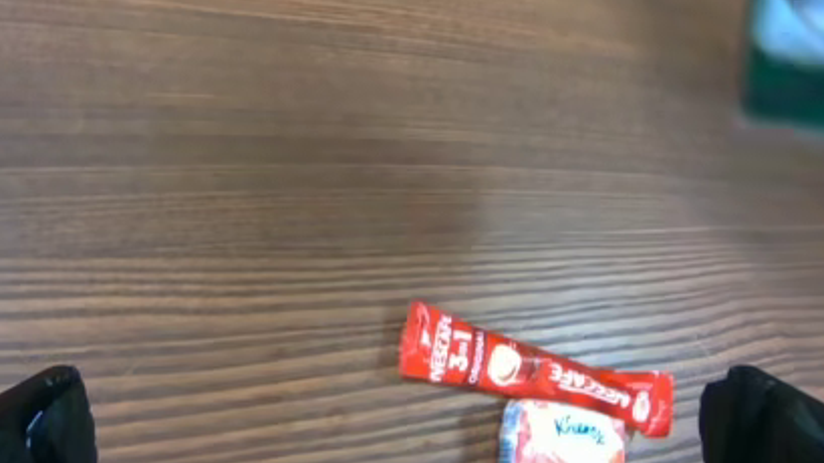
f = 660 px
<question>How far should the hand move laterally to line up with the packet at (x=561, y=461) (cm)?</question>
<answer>6.5 centimetres right</answer>
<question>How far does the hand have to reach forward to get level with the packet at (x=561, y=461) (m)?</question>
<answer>Roughly 0.126 metres</answer>
